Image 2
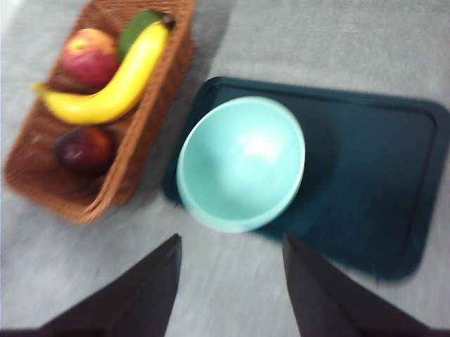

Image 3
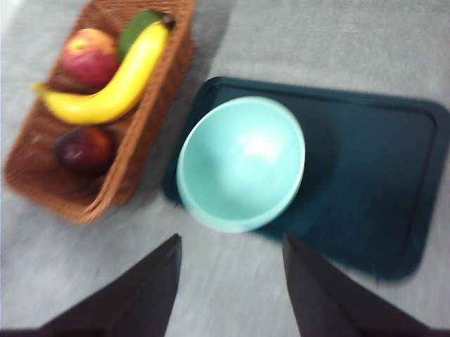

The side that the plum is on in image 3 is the left.
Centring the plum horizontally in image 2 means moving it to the right.
